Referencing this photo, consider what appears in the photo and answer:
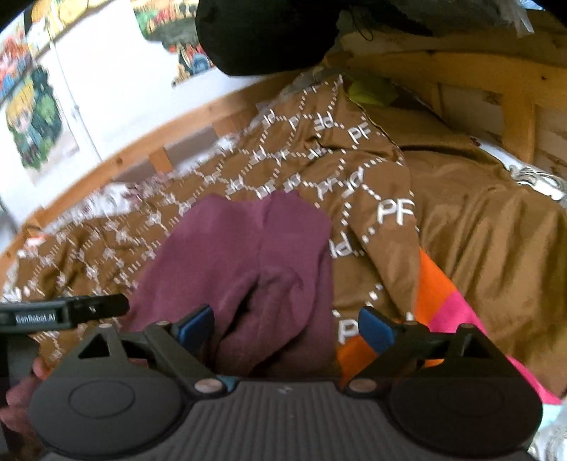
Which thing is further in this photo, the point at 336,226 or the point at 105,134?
the point at 105,134

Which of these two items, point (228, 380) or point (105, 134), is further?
point (105, 134)

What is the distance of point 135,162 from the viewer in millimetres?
601

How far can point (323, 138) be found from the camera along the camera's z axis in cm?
37.6

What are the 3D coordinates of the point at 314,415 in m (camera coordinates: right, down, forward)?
(0.006, 0.035, 0.046)

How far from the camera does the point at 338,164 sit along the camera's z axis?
0.341m

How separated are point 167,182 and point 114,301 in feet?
1.638

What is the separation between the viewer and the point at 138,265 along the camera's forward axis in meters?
0.418

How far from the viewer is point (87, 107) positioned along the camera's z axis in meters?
0.520

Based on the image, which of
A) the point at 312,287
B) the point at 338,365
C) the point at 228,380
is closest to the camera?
the point at 228,380

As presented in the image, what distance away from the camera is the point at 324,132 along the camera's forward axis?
375 mm

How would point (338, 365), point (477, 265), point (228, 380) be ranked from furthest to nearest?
1. point (338, 365)
2. point (477, 265)
3. point (228, 380)

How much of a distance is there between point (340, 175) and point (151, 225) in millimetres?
376

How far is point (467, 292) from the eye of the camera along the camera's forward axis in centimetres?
14.7

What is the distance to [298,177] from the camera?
37.6 centimetres

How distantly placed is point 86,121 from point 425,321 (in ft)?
2.918

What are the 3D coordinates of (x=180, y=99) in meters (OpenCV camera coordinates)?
(-0.290, -0.399, 0.595)

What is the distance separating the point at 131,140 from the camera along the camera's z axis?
61.7 centimetres

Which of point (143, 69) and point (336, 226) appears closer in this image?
point (336, 226)

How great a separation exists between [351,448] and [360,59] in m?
0.652

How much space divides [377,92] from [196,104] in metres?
0.478

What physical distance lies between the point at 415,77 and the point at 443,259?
36.7 centimetres

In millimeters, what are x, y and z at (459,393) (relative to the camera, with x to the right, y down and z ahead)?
(40, 34, 44)
